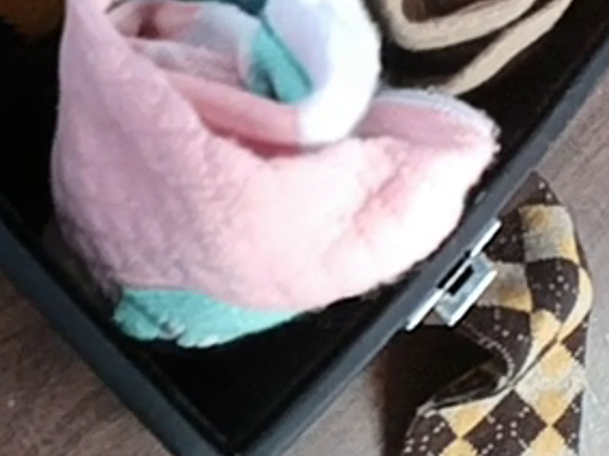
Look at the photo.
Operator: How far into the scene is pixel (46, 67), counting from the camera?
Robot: 15.7 cm
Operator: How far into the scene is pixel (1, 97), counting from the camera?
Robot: 15.6 cm
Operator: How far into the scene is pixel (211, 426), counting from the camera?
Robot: 12.9 cm
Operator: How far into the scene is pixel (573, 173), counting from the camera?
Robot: 25.8 cm
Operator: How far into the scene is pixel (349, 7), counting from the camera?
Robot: 13.0 cm
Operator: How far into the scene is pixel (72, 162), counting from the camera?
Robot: 12.3 cm
